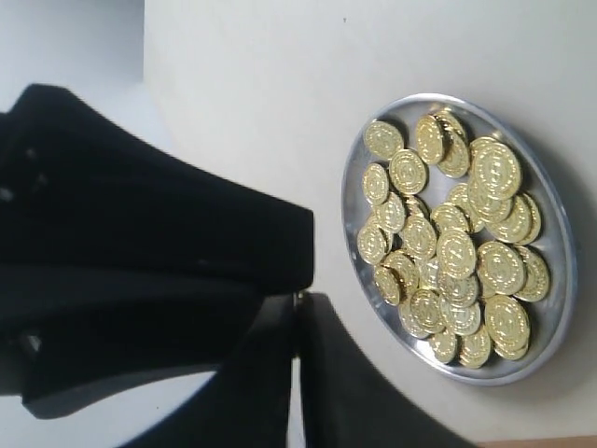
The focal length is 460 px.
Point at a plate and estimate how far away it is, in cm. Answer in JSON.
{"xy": [550, 315], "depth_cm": 26.3}
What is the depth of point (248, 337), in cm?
9.0
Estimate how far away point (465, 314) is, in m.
0.318
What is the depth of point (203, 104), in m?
0.716
